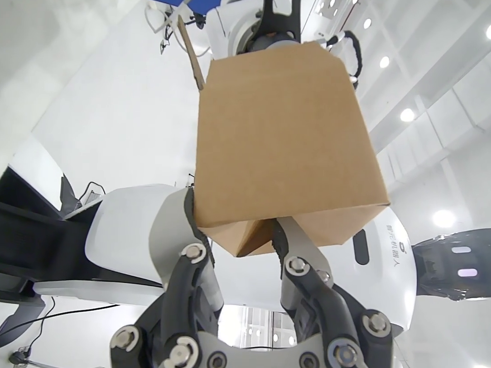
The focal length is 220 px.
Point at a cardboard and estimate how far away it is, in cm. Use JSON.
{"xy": [283, 144], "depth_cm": 10.3}
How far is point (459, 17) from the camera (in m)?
3.694
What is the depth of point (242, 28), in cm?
20.7
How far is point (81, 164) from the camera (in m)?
1.364
